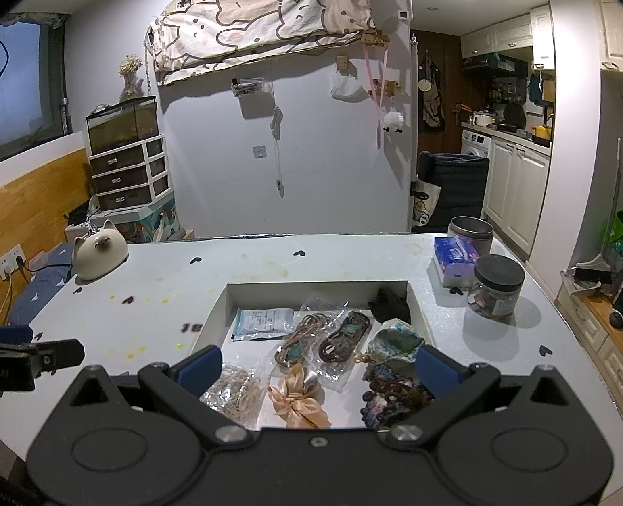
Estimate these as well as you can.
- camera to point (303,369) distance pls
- The depth is 36 centimeters.
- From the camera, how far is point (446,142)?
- Maybe 297 centimeters.
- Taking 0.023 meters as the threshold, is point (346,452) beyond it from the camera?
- yes
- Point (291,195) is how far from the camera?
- Estimated at 136 centimeters.
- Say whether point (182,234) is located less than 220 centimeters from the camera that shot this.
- yes
